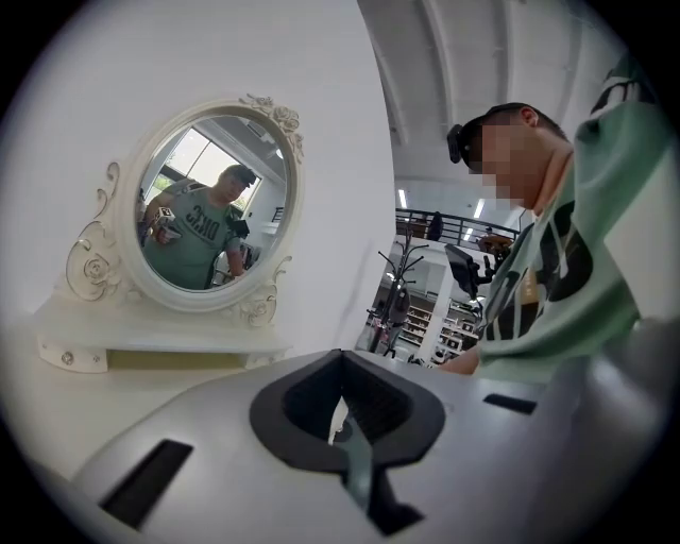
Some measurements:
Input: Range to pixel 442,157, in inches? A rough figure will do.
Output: Somewhere near 153 in.
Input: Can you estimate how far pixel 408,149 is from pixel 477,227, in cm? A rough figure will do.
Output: 319 cm
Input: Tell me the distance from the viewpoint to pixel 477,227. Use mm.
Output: 3399 mm or so.
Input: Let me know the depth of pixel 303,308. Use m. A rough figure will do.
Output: Roughly 0.78 m from the viewpoint.
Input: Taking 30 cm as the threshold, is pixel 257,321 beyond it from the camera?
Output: Yes.
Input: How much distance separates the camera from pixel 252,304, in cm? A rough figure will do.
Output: 52 cm or so.
